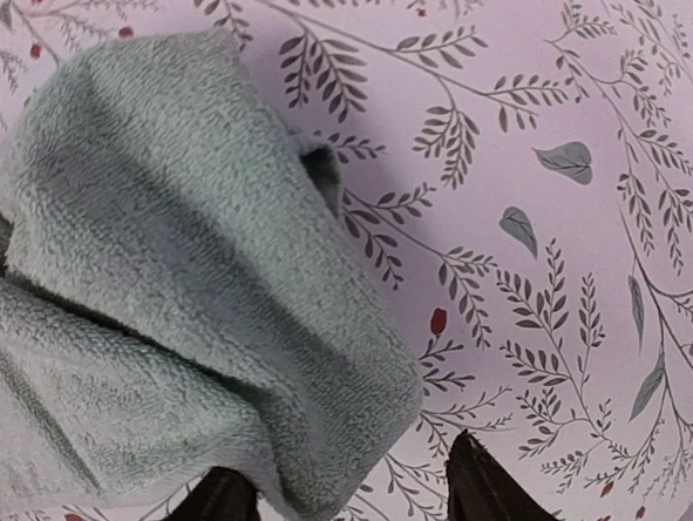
How far back from the lens is the surface at (271, 146)? Roughly is fine.
Answer: 105 mm.
Are the camera and the surface at (229, 224) separated by more than 200 mm?
Answer: No.
If you measured from the camera, would the surface at (170, 158) or the surface at (460, 263) be closer?
Answer: The surface at (170, 158).
distance the surface at (460, 263) and the surface at (126, 325)
Roughly is fine.
Answer: 113 mm.
i need the depth for the surface at (620, 308)
Roughly is fine.
Answer: 155 mm.
How far into the scene is the surface at (126, 325), counting from the camera? Roughly is fine.
Answer: 97 mm.
Say the depth of the surface at (439, 316). Roughly is fine.
Answer: 143 mm.
How much is the distance from the surface at (620, 308) to the surface at (271, 146)? Roughly is fine.
Answer: 165 mm.
